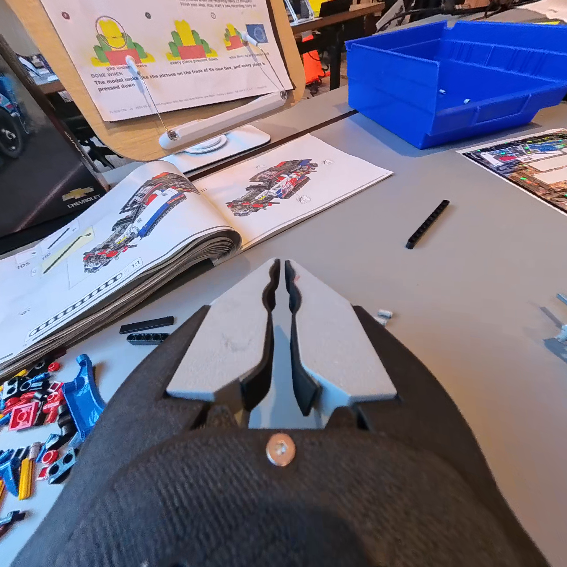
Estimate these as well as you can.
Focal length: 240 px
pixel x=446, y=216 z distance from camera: 10.3 inches
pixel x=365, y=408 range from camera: 2.4 inches
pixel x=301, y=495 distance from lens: 1.7 inches
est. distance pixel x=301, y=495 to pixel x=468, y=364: 6.8 inches
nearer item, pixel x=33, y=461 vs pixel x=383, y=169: pixel x=33, y=461
